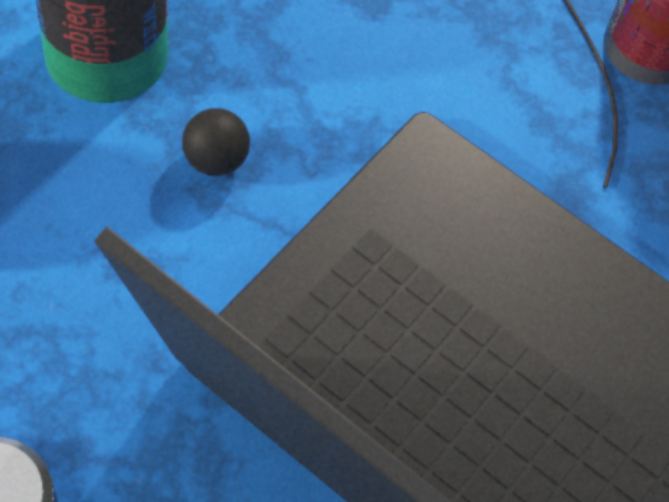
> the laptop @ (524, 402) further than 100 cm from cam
No.
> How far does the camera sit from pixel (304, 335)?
About 73.6 cm.
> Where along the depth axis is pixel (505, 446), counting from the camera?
About 71.7 cm.
